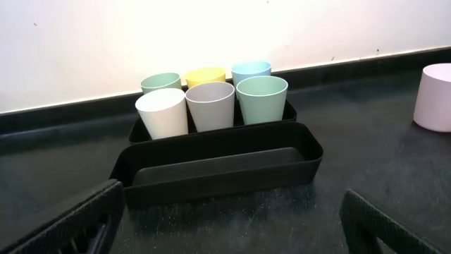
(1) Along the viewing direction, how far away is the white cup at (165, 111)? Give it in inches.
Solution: roughly 13.0 in
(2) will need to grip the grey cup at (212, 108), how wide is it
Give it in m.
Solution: roughly 0.068 m
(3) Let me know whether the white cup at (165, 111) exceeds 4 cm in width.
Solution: yes
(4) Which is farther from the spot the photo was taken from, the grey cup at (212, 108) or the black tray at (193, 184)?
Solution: the grey cup
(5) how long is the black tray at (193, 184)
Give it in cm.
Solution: roughly 26.7 cm
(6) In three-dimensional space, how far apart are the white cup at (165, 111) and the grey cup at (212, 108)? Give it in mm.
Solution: roughly 68 mm
